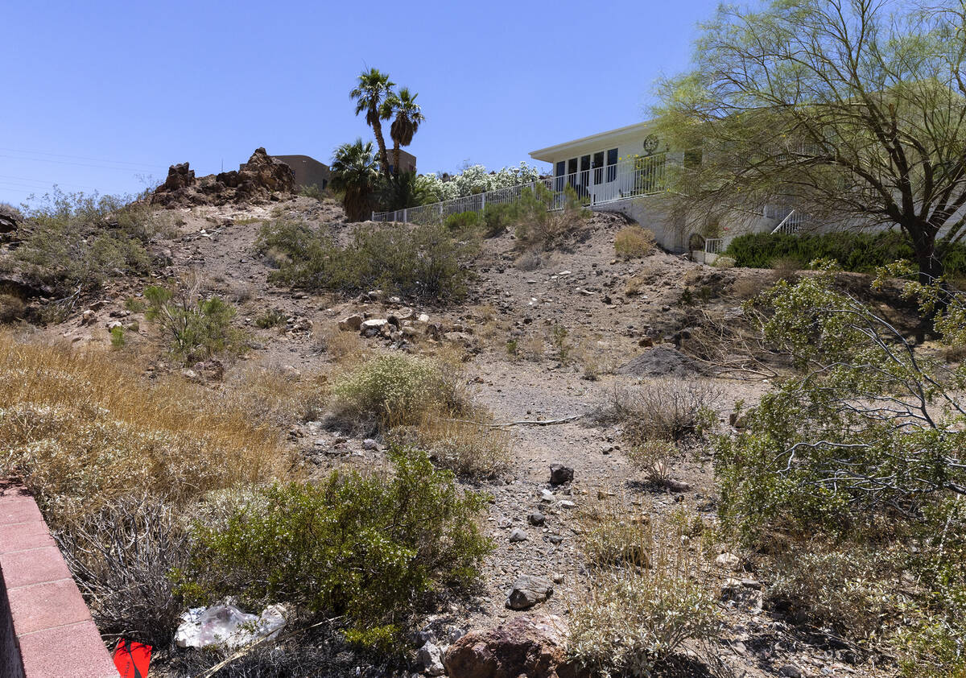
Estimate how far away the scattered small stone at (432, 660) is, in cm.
282.2
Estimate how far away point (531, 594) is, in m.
3.307
